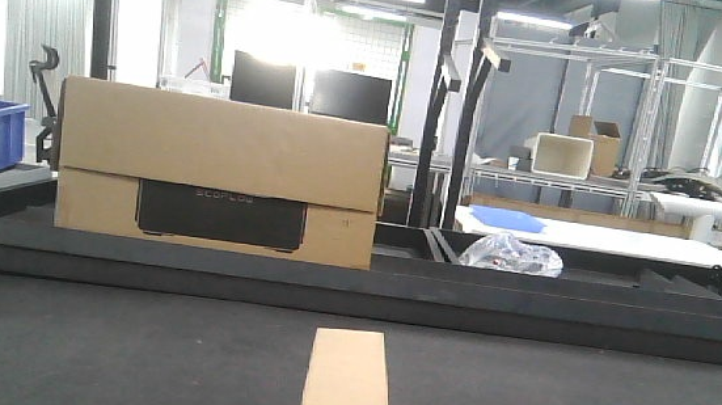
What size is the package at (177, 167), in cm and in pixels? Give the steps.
Actual size ~ 47.2 cm
Endpoints: (59, 150), (379, 198)
Size in the image = sqrt((379 - 59)**2 + (198 - 150)**2) = 324 px
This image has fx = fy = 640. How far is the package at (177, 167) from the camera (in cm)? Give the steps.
Depth = focal length * actual size / size in the image = 640 * 47.2 / 324 = 93.2 cm
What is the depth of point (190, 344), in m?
0.82
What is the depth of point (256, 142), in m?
0.96
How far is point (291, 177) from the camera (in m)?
0.97
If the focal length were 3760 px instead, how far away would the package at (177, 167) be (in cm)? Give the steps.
Depth = focal length * actual size / size in the image = 3760 * 47.2 / 324 = 547.8 cm
